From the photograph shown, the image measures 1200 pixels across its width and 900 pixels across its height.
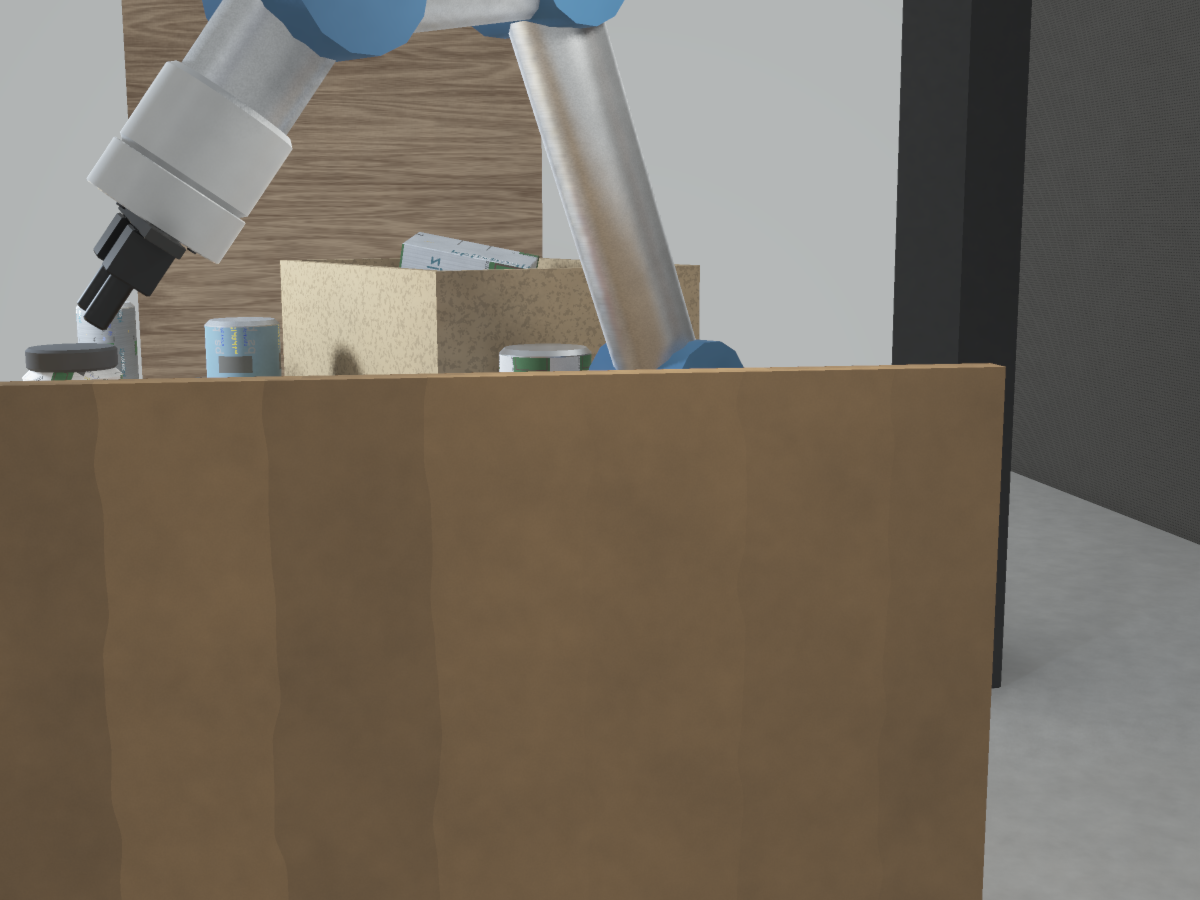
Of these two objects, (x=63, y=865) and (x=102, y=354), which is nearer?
(x=63, y=865)

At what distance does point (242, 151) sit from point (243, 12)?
64 millimetres

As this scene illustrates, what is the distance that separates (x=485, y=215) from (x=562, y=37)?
1937 mm

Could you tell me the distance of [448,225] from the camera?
2760mm

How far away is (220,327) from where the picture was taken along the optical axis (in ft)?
4.119

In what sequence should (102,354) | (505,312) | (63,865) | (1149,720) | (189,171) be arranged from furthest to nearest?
(1149,720), (505,312), (102,354), (63,865), (189,171)

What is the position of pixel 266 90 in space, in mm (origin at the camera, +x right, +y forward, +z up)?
(-157, 663, 169)

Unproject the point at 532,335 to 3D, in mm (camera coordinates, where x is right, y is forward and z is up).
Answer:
(-57, 1190, 97)

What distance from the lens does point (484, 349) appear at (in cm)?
116.8

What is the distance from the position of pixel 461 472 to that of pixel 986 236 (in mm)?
2410

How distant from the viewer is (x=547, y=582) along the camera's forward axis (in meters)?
0.755

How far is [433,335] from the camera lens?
115.0cm

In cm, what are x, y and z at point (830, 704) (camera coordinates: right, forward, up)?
(12.9, 79.0, -14.2)

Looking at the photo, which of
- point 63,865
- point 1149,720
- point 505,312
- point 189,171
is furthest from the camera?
point 1149,720

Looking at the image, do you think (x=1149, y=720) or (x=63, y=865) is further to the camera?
(x=1149, y=720)

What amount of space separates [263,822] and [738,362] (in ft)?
1.440

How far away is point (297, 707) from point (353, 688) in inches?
1.21

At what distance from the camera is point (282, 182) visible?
106.37 inches

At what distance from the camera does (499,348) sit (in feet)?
3.857

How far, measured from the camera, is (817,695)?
2.586ft

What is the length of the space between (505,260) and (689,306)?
0.196m

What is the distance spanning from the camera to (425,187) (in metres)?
2.742

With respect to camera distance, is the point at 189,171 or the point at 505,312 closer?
the point at 189,171
